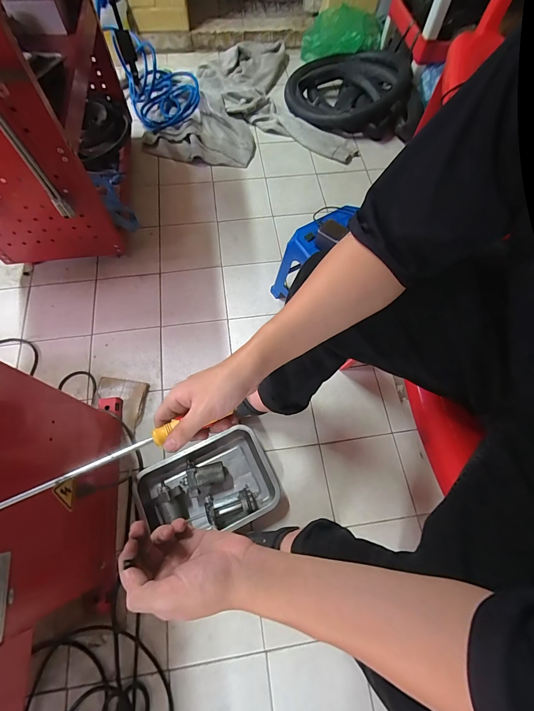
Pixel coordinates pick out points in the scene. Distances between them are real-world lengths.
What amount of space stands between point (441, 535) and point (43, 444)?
88.2 centimetres

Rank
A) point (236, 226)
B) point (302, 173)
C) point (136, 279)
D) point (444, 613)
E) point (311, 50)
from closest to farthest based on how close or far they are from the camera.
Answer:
point (444, 613)
point (136, 279)
point (236, 226)
point (302, 173)
point (311, 50)

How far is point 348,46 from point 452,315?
187.6cm

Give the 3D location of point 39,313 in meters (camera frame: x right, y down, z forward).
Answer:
(-0.711, -0.130, 1.013)

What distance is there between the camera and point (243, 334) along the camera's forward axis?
993 mm

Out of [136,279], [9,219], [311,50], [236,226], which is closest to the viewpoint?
[9,219]

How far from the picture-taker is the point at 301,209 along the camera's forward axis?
1227 mm

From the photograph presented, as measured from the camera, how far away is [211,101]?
1419 millimetres

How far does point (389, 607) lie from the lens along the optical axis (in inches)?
10.01

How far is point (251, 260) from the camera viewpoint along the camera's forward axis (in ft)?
3.65

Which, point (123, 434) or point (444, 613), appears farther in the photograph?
point (123, 434)

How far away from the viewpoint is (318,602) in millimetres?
259

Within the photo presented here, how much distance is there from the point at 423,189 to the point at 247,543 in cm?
35.9

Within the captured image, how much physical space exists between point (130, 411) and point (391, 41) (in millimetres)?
2189

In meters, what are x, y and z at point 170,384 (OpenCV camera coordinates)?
(-0.275, 0.083, 0.920)

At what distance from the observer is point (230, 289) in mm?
1056

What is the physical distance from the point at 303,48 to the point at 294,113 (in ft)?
1.36

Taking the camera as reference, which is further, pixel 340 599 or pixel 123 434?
pixel 123 434

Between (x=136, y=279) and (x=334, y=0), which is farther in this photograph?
(x=334, y=0)

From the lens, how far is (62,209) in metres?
0.80

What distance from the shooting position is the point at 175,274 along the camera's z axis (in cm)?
107.0

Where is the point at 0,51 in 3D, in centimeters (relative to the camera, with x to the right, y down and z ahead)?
(-46.9, -53.6, 57.1)

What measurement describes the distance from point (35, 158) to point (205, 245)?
51.5 centimetres
